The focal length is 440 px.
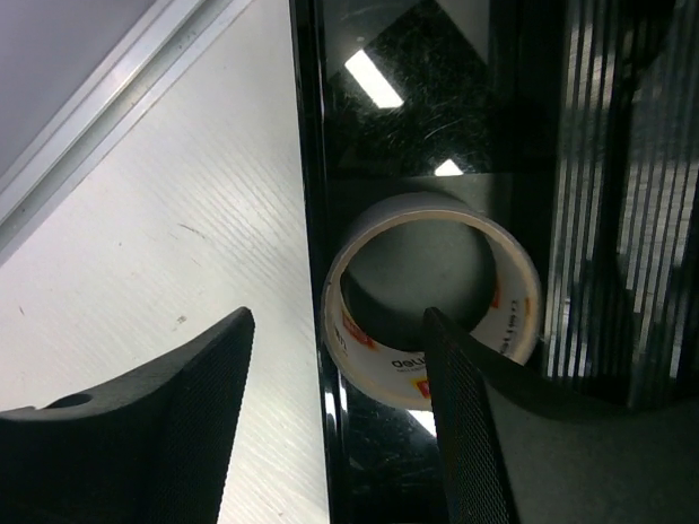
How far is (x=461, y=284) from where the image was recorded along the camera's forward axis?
210 millimetres

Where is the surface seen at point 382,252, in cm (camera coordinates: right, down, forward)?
(1.6, -0.5, 21.0)

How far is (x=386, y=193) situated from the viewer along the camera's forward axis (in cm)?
20.3

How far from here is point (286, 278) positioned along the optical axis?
0.22m

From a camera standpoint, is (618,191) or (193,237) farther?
(193,237)

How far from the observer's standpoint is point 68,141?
21.9 cm

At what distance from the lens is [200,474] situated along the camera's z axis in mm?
100

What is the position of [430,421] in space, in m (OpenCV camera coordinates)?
(0.043, 0.084, 0.230)

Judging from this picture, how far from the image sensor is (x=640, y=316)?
20.2cm

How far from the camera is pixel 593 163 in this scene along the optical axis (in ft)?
0.62

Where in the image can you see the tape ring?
(378, 370)

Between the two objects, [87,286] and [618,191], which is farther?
[87,286]

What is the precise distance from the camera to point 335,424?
0.23 metres

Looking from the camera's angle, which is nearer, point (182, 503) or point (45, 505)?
point (45, 505)

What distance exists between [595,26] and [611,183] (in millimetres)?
64

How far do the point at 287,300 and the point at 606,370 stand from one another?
16.1 cm

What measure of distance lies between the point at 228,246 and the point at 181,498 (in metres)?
0.14

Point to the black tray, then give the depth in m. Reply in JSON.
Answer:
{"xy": [407, 94], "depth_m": 0.192}
